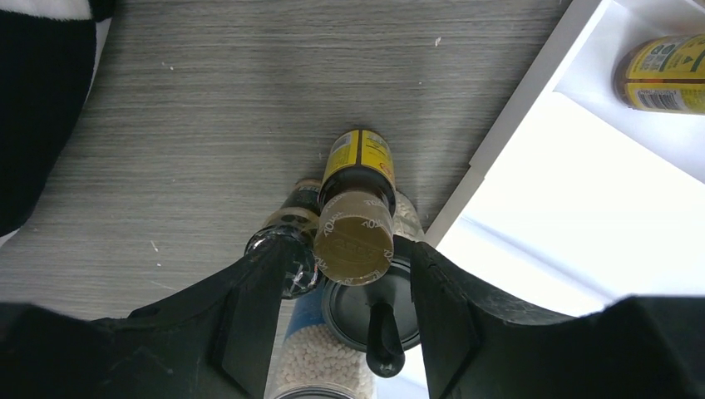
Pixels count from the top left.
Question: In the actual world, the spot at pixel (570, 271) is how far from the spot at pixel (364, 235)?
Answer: 24.1 cm.

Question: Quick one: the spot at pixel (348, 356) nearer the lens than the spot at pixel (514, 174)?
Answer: Yes.

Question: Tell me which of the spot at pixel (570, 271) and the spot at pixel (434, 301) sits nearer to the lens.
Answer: The spot at pixel (434, 301).

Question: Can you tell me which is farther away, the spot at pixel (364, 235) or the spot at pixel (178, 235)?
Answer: The spot at pixel (178, 235).

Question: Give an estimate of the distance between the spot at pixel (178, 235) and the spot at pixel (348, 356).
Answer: 18.5 cm.

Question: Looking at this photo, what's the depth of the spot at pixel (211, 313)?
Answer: 7.3 cm.

